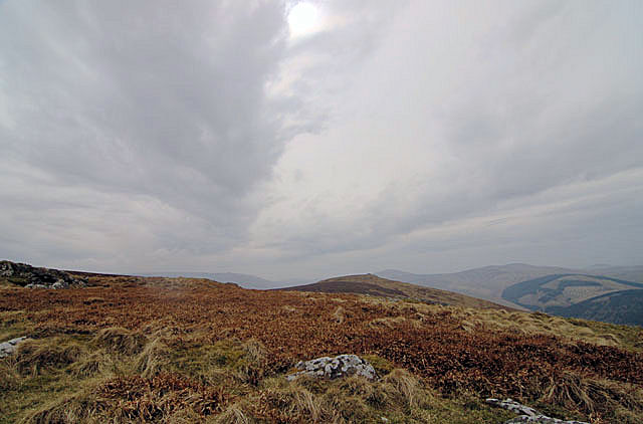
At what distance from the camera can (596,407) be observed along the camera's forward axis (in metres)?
5.64

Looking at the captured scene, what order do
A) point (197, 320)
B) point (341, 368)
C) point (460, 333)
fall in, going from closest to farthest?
point (341, 368) < point (460, 333) < point (197, 320)

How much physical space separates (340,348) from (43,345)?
9.69 m

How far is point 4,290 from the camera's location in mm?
17781

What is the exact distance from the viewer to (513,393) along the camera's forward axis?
6109 mm

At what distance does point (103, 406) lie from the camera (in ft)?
15.5

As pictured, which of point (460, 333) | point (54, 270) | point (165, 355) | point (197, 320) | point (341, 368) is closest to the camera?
point (341, 368)

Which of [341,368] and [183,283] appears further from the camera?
[183,283]

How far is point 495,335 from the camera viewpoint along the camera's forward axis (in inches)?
437

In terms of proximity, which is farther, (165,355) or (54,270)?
(54,270)

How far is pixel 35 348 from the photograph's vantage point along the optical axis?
764cm

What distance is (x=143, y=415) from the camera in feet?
14.3

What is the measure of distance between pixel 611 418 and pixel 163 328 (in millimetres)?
14874

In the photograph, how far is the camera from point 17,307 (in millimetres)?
13086

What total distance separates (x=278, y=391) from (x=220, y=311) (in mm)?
12151

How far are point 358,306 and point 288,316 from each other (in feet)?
21.3

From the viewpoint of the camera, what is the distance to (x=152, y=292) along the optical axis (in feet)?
78.6

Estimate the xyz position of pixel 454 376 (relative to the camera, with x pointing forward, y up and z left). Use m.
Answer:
(6.80, -4.51, -3.66)

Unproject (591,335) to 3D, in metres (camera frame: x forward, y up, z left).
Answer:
(14.38, -7.15, -15.67)

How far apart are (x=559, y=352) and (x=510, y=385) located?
3605 mm

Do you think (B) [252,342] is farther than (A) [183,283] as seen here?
No

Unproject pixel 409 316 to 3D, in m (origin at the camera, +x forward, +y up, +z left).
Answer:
(15.62, -6.63, -5.55)

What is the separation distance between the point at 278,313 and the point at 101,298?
41.5ft
